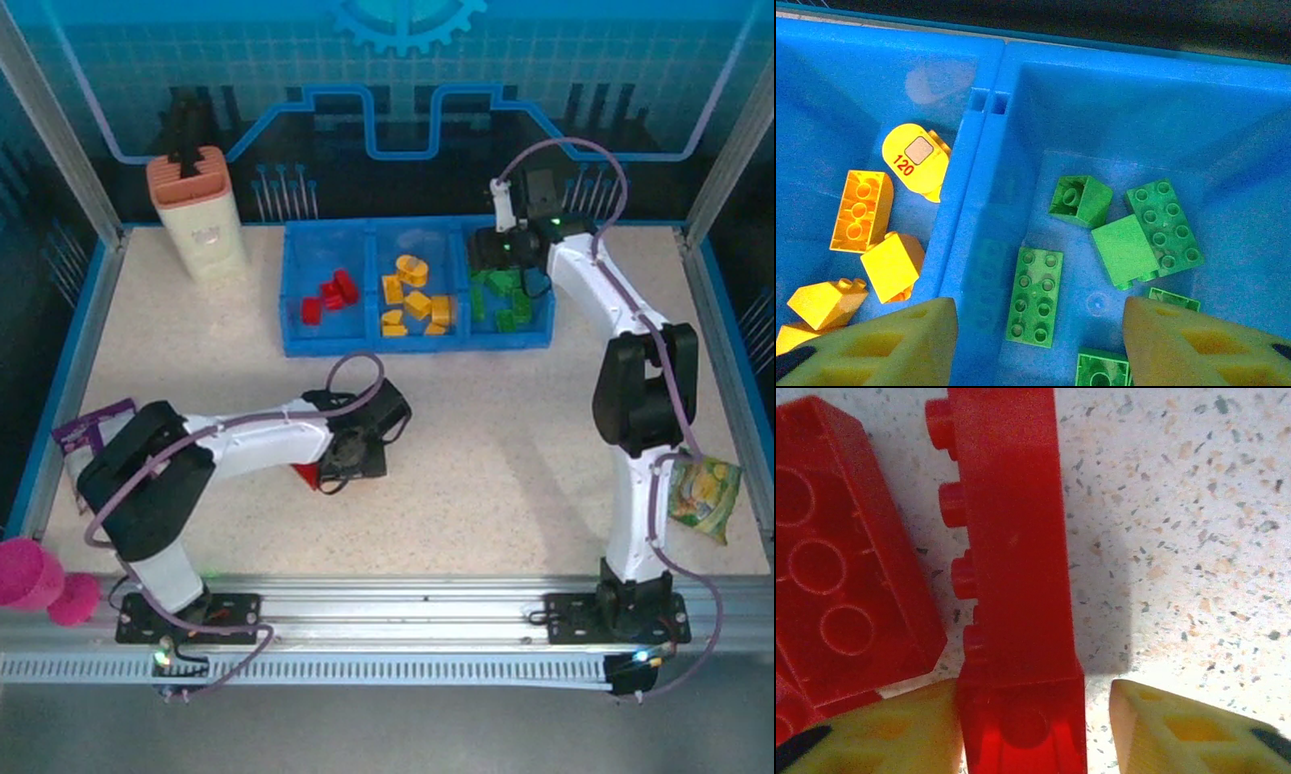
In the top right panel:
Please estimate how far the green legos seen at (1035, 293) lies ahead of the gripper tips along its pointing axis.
0.096 meters
